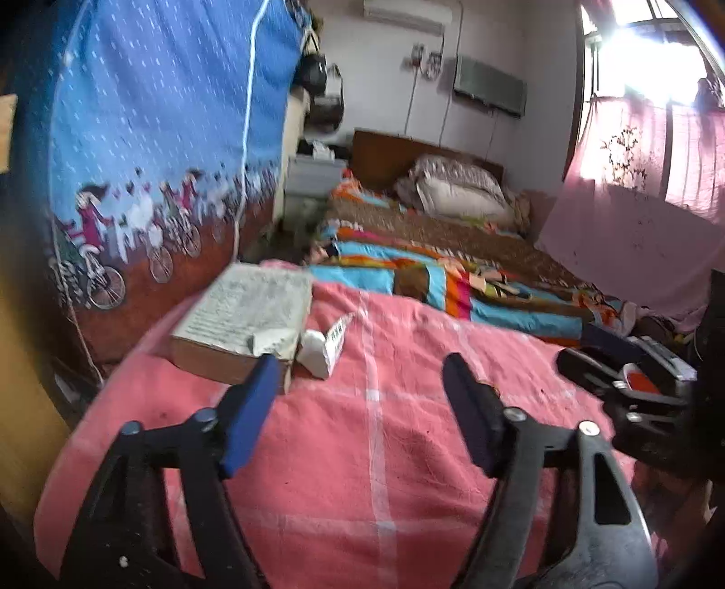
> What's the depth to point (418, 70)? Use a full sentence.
The distance from the camera to point (418, 70) is 1.87 metres.
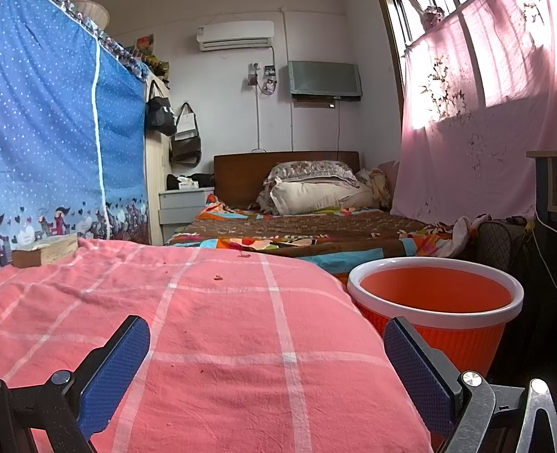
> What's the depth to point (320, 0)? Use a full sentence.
The distance from the camera to point (320, 0) is 2.46 metres.
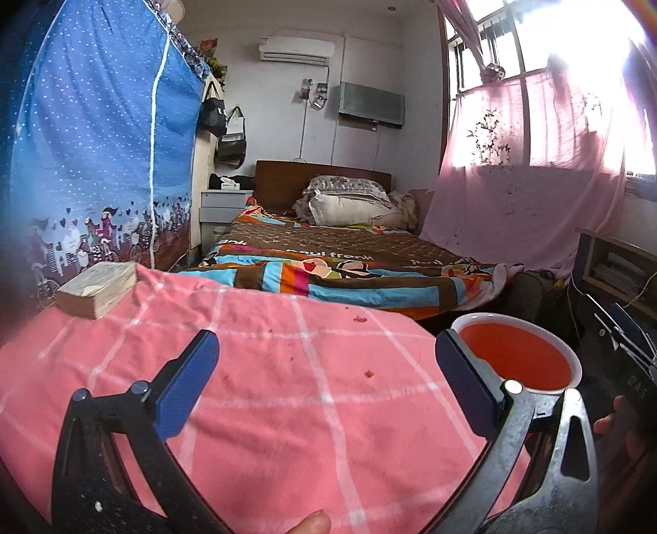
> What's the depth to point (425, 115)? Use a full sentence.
The distance from the camera to point (425, 115) is 1.93 metres.
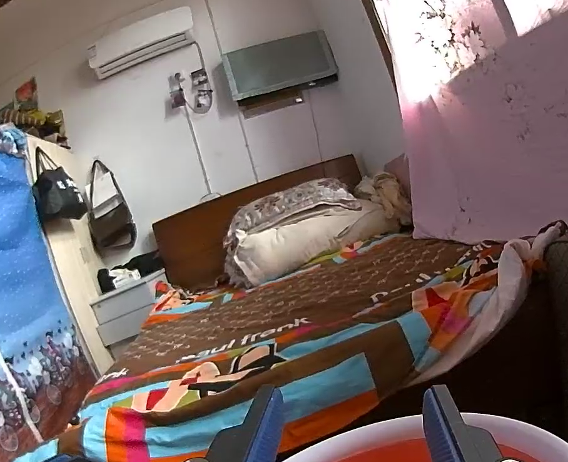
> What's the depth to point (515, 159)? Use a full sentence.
The distance from the camera to point (515, 159) is 1.02 metres.
